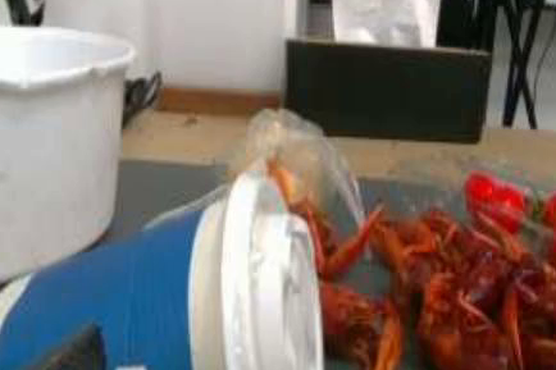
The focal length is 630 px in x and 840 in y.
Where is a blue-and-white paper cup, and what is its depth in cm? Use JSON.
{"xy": [153, 341], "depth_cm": 20.2}
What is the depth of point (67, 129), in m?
0.353
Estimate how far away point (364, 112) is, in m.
0.692
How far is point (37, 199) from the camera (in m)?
0.351
